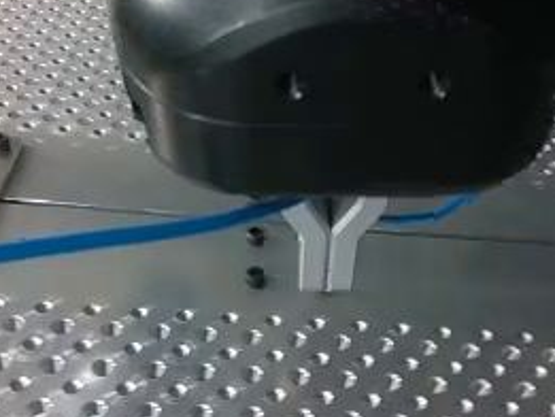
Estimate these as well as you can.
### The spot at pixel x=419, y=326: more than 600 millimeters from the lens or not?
no

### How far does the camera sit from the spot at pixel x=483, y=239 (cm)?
about 35.7 centimeters

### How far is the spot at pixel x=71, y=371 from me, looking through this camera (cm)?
about 25.6 centimeters

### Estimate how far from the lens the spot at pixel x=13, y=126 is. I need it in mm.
about 380 millimeters

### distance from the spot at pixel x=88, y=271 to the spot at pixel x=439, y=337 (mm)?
about 165 millimeters

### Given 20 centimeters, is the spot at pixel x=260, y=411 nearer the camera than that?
no

